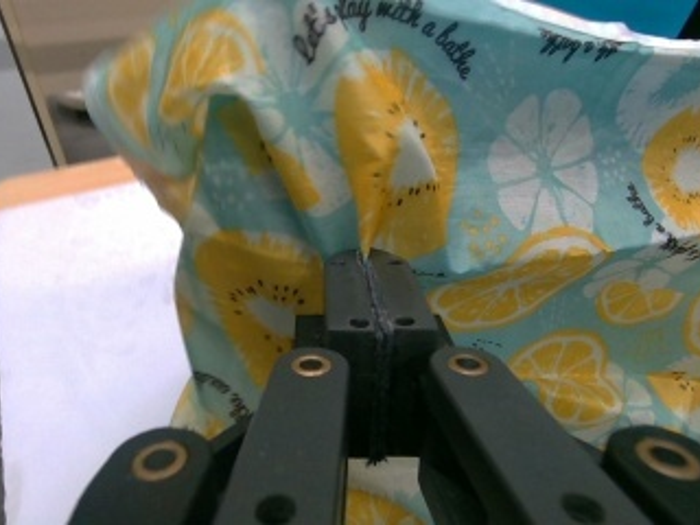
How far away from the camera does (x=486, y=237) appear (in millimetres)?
144

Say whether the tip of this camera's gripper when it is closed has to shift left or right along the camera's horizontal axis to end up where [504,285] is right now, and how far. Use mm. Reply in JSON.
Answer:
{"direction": "right", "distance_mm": 47}

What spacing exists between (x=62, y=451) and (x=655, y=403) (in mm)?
296

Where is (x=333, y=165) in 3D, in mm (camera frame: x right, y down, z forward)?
(-4, -25, 122)

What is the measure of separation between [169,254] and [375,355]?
1.166ft

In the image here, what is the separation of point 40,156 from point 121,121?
1.50 m

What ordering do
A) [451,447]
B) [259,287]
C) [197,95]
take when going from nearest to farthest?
[451,447] < [197,95] < [259,287]

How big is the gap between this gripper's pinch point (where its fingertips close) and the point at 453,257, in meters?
0.04

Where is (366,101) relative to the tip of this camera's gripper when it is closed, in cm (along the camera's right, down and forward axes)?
(0.3, -4.6, 0.2)

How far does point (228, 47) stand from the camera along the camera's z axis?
0.10 metres

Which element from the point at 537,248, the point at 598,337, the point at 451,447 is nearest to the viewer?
the point at 451,447

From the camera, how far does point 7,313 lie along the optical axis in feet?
1.09

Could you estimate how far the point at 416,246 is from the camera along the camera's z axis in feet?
0.42

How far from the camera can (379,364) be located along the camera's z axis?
8.1 cm

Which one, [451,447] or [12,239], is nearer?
[451,447]

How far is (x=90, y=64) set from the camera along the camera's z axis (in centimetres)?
128.9

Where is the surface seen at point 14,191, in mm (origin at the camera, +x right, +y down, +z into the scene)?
(-353, -75, 470)

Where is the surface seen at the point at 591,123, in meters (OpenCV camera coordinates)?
(0.070, -0.040, 0.142)

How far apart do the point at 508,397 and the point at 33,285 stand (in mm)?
397

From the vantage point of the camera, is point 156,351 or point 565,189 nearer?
point 565,189

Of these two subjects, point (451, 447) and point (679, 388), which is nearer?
point (451, 447)

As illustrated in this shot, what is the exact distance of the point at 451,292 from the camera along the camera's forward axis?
0.481 ft

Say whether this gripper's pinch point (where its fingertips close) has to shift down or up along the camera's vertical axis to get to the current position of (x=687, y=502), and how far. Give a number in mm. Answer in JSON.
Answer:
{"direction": "down", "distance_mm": 18}

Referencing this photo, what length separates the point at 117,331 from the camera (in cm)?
33.0

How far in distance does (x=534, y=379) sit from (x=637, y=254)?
0.177 ft

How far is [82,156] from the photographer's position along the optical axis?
5.313 feet

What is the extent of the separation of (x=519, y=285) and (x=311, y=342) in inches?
3.52
